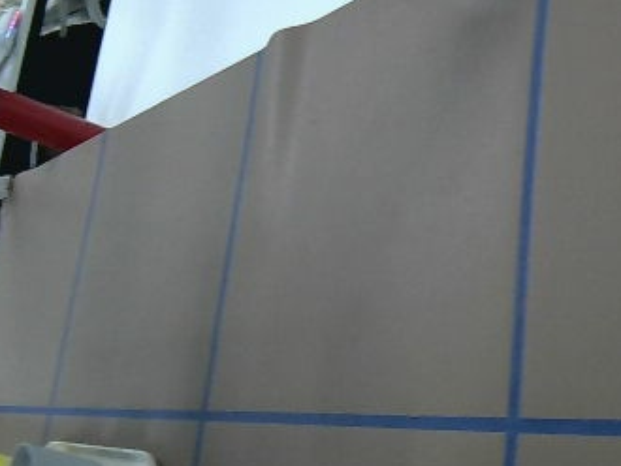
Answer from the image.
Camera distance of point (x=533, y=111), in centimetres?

roughly 60.9 centimetres

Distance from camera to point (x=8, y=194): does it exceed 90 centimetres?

yes

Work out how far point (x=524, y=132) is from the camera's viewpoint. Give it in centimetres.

roughly 61.0 centimetres

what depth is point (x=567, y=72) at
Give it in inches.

roughly 23.3 inches

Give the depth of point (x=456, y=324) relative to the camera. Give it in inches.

roughly 24.0 inches

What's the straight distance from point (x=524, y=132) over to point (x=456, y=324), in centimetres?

roughly 14.4 centimetres

